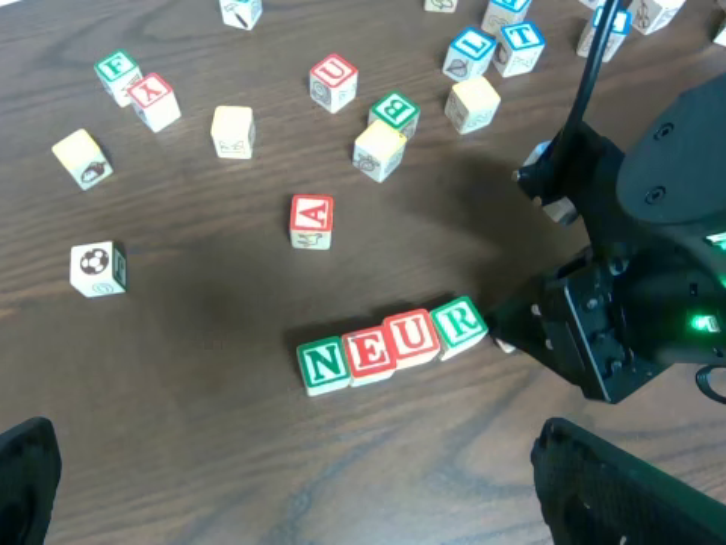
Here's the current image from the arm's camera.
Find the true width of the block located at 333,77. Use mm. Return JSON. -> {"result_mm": 41}
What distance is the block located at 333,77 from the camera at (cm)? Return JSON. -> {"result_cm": 40.7}
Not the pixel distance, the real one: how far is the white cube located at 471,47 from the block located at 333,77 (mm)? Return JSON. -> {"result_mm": 122}
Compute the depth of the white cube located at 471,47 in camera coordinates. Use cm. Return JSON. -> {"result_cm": 41.5}
